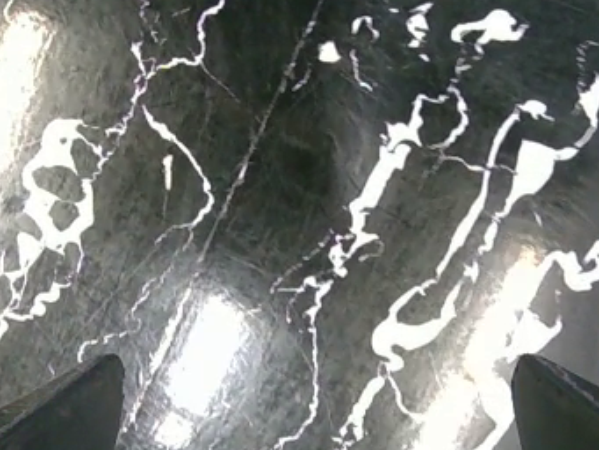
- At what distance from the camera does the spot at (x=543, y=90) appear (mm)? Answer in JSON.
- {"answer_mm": 233}
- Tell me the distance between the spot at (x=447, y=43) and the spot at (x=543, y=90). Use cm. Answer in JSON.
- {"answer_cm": 3.7}
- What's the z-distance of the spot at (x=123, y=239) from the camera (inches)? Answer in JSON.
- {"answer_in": 9.3}
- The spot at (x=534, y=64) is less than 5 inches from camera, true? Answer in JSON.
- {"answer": false}
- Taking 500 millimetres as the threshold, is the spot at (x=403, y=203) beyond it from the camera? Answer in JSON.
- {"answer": false}
